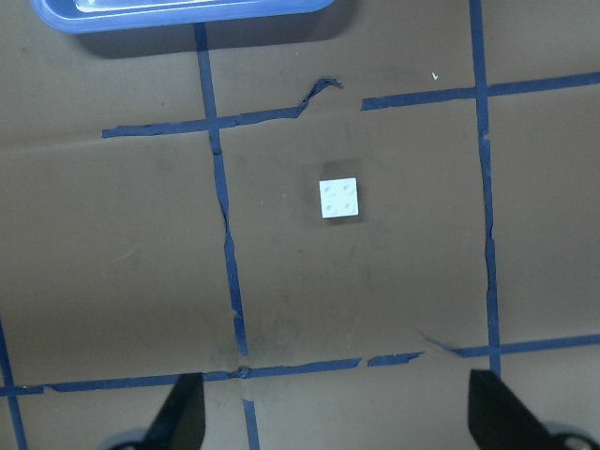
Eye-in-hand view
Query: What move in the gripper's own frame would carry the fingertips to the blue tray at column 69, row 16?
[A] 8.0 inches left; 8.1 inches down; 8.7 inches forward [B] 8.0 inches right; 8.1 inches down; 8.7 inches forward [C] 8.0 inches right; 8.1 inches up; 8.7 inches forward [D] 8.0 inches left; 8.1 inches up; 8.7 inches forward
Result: [D] 8.0 inches left; 8.1 inches up; 8.7 inches forward
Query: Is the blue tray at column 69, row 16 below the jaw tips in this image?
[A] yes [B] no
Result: [B] no
